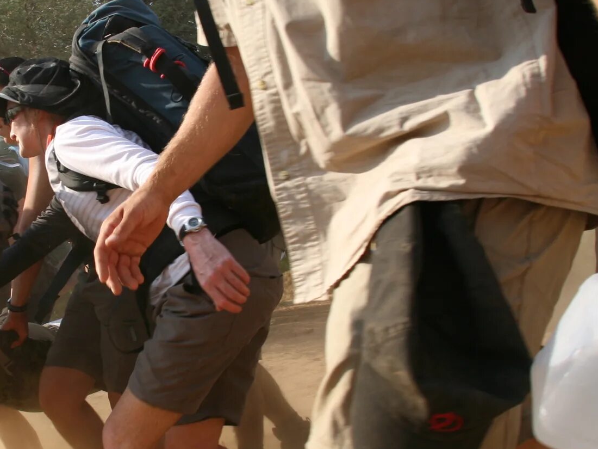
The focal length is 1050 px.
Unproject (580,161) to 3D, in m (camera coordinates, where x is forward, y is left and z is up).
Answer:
(1.59, -0.40, 0.09)

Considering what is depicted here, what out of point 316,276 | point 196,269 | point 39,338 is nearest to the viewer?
point 316,276

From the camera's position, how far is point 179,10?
596 inches

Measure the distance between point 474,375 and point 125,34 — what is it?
227cm

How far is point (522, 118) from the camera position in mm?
1516

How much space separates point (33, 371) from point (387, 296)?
3.27m

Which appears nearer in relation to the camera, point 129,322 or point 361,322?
point 361,322

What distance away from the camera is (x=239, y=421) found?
3931mm

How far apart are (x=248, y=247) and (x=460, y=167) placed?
1.92 m

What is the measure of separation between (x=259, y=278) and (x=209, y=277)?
0.51 metres

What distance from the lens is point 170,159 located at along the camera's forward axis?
2.13 meters

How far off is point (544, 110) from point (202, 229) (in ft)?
5.19

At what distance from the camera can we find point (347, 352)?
5.07 feet

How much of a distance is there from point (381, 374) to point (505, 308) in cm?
19

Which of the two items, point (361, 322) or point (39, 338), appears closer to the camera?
point (361, 322)

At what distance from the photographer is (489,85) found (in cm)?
154

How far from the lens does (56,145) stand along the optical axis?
3407 mm

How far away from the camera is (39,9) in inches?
563

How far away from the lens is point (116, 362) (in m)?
3.81

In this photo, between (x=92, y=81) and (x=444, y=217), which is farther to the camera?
(x=92, y=81)

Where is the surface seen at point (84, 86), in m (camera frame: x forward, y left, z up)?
(3.63, 0.75, 0.49)

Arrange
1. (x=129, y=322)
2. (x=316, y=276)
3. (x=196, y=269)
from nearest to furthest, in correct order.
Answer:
(x=316, y=276)
(x=196, y=269)
(x=129, y=322)

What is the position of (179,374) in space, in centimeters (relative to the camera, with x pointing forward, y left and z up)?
(315, 36, -45)
